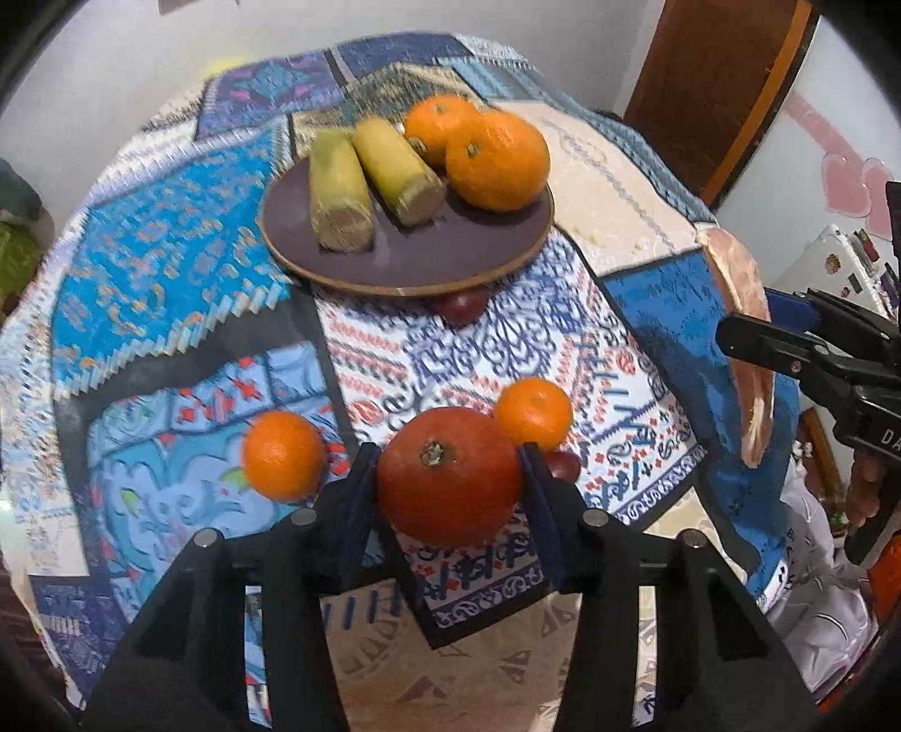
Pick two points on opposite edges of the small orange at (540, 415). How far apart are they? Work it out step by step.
Actual size ≈ 3.2 cm
Edge pixels: (500, 396), (569, 430)
Size in pixels = √((569 - 500)² + (430 - 396)²) = 77 px
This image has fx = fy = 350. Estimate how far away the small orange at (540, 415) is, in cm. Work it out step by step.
Depth = focal length × actual size / size in pixels = 350 × 3.2 / 77 = 14.5 cm
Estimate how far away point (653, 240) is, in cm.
23.6
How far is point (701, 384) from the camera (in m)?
0.178
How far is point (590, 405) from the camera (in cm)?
16.1
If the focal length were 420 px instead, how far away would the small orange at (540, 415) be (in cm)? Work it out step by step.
Depth = focal length × actual size / size in pixels = 420 × 3.2 / 77 = 17.5 cm
